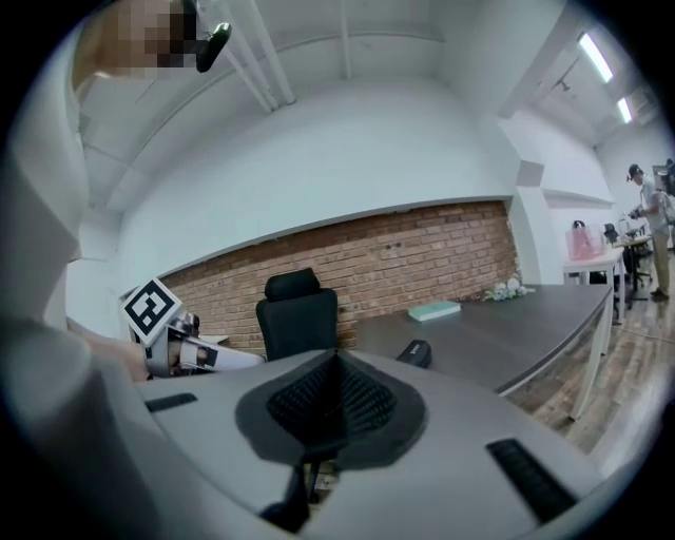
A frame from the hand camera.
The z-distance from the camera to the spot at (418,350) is 38.2 centimeters.
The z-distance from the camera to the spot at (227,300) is 113.7 centimeters.
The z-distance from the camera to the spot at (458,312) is 68.8 centimeters.
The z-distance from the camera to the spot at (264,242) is 112.6 centimeters.
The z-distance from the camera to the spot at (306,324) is 89.0 centimeters.
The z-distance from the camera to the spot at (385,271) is 101.5 centimeters.
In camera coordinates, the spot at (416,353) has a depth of 37.3 centimeters.
